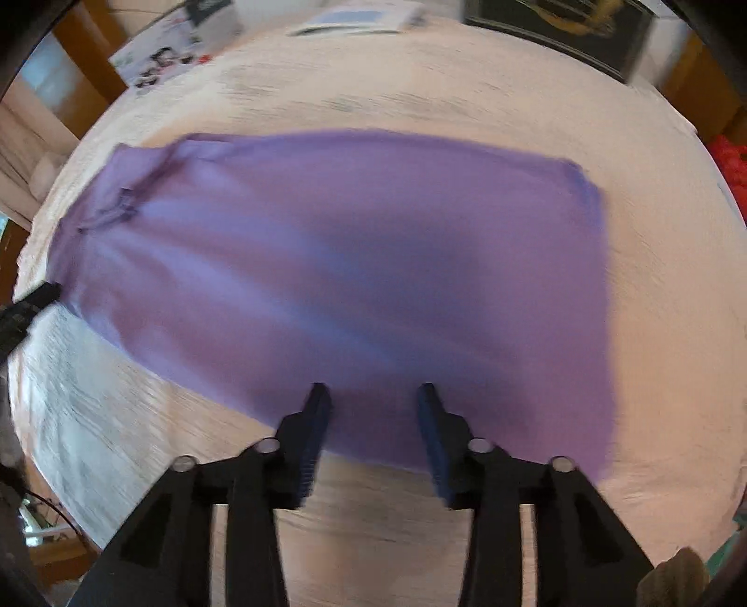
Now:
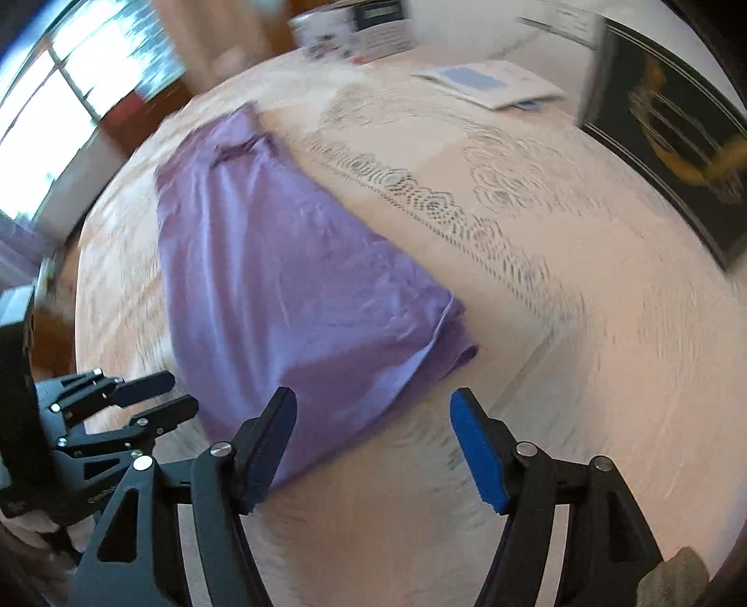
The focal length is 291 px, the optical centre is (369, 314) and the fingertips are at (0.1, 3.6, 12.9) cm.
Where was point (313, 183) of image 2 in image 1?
[316, 134]
